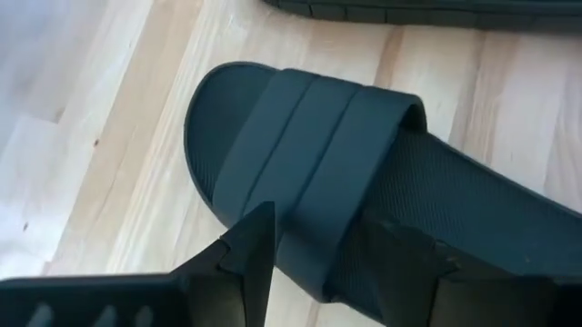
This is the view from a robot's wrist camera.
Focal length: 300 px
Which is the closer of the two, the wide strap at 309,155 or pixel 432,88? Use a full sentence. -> Looking at the wide strap at 309,155 and pixel 432,88, what sits nearer the lens is the wide strap at 309,155.
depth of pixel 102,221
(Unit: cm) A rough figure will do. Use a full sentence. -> From where the picture was taken, pixel 102,221 is about 21 centimetres away.
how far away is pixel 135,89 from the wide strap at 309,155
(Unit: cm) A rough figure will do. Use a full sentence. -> The segment joining the wide strap at 309,155 and pixel 135,89 has a length of 17 centimetres.
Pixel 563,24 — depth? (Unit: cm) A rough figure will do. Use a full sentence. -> Seen from the camera, pixel 563,24 lies at a depth of 15 centimetres.
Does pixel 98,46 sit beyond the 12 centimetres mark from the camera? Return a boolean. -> True
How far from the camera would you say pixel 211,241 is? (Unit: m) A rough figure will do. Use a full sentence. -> The z-distance from the camera to pixel 211,241 is 0.18 metres.
